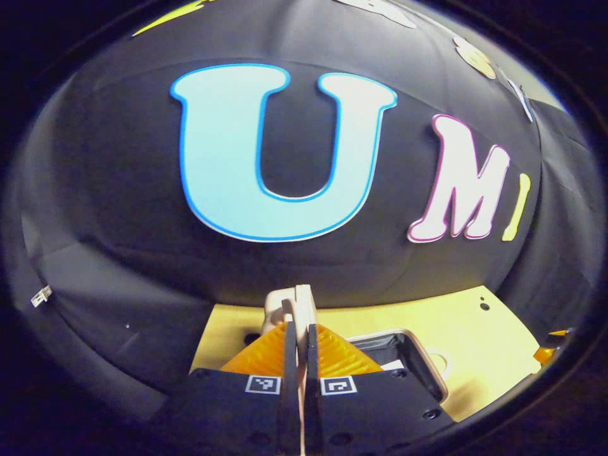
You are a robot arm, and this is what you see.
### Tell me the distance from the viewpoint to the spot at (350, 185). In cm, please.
30.5

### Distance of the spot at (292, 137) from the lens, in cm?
25.9

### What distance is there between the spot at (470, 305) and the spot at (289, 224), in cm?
80.5

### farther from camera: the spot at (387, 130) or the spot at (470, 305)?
spot at (470, 305)

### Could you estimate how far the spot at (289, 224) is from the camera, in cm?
32.2

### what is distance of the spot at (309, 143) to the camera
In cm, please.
26.6

